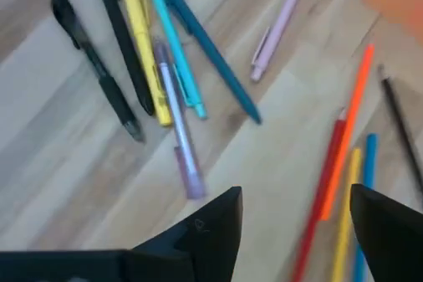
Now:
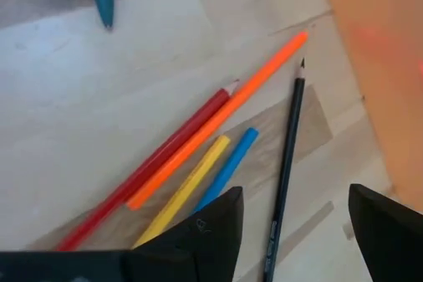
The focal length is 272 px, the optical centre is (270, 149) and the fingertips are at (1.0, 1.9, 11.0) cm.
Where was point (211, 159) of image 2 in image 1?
[354, 167]
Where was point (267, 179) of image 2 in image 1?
[400, 162]
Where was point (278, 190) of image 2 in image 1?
[414, 165]
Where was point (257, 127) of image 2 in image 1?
[373, 130]
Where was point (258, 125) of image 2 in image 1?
[373, 128]
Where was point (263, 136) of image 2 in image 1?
[381, 133]
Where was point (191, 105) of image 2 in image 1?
[324, 140]
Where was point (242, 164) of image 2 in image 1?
[377, 160]
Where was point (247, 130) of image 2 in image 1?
[368, 136]
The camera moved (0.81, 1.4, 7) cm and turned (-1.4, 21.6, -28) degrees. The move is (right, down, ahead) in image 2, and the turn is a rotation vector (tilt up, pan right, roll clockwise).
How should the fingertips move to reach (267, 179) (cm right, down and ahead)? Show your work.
Match in image 1: (400, 162)
Lens distortion: small
Corrected for the turn = (400, 162) rotated by (1.4, -21.6, 28) degrees = (275, 185)
Shift in x = 275 − 267 = 8 px, too small to triangulate
Depth by eye ≈ 18.7 cm
Right of the camera = (x − centre x) × depth ÷ focal length = (267 − 270) × 18.7 ÷ 272 = -0.2 cm
Down from the camera = (y − centre y) × depth ÷ focal length = (179 − 149) × 18.7 ÷ 272 = 2.1 cm
From the fingertips = (right, down, depth) − fingertips = (-0.2, 2.1, 18.7) − (1.0, 1.9, 11.0) = (-1.2, 0.2, 7.7) cm
If I closed now, would that point be between the fingertips? no
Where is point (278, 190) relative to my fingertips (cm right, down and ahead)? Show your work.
Match in image 1: (414, 165)
Lens distortion: small
Corrected for the turn = (414, 165) rotated by (1.4, -21.6, 28) degrees = (284, 193)
Shift in x = 284 − 278 = 6 px, too small to triangulate
Depth by eye ≈ 19.1 cm
Right of the camera = (x − centre x) × depth ÷ focal length = (278 − 270) × 19.1 ÷ 272 = 0.6 cm
Down from the camera = (y − centre y) × depth ÷ focal length = (190 − 149) × 19.1 ÷ 272 = 2.9 cm
From the fingertips = (right, down, depth) − fingertips = (0.6, 2.9, 19.1) − (1.0, 1.9, 11.0) = (-0.4, 1.0, 8.1) cm
If I closed now, would that point be between the fingertips? no
